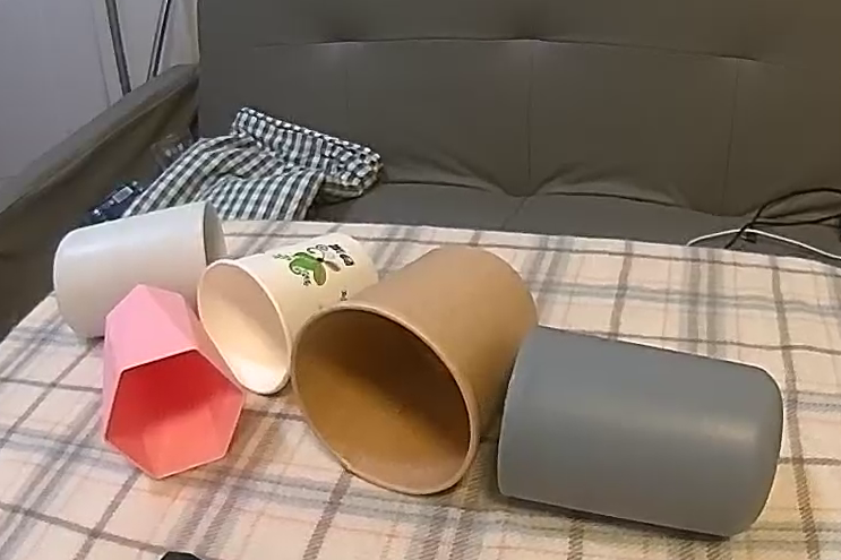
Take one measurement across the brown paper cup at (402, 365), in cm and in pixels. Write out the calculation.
True size ≈ 10.9 cm
Edge pixels: (358, 475), (450, 247)
Size in pixels = √((450 - 358)² + (475 - 247)²) = 246 px
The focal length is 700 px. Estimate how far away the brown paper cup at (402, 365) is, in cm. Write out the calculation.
Depth = focal length × true size / size in pixels = 700 × 10.9 / 246 = 31.0 cm
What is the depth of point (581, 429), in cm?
24.6
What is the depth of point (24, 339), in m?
0.377
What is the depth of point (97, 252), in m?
0.346
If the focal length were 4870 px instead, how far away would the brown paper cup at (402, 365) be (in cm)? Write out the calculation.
Depth = focal length × true size / size in pixels = 4870 × 10.9 / 246 = 215.8 cm
